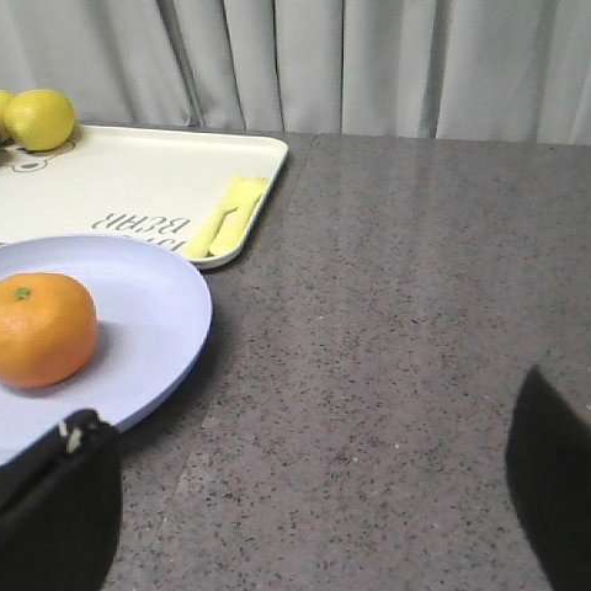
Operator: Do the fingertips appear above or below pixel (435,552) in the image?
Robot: Above.
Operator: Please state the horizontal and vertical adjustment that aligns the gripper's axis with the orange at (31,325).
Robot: Left 15.6 cm, down 7.5 cm.
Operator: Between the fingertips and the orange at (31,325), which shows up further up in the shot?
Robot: The orange at (31,325).
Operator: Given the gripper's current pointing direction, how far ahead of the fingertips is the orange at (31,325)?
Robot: 21.8 cm.
